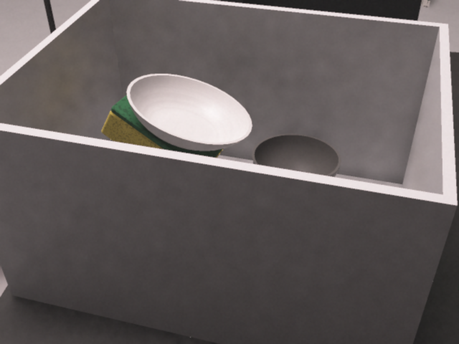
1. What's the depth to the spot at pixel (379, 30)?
62.6 cm.
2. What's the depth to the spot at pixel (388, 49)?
63.6 cm.
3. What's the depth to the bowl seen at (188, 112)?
60.5 cm.
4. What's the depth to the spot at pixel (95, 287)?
55.6 cm.
